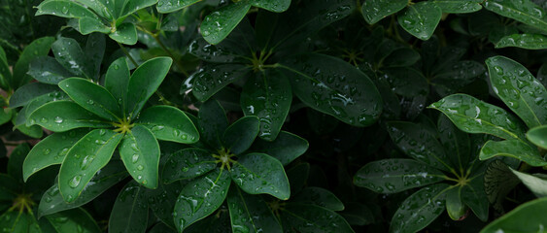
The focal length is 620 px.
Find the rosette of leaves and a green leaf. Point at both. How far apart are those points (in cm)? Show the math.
Rosette of leaves: pixel (107, 127), depth ≈ 66.9 cm
Green leaf: pixel (334, 88), depth ≈ 69.5 cm
Gap in the image plane ≈ 25.3 cm
Depth gap = 69.5 - 66.9 = 2.6 cm
Distance = √(gap in the image plane² + depth gap²) = √(25.3² + 2.6²) = 25.4 cm
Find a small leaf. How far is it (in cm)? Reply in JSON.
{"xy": [479, 116], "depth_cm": 61.3}
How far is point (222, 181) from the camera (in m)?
0.665
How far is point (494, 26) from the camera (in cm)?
80.2
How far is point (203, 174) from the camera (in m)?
0.670
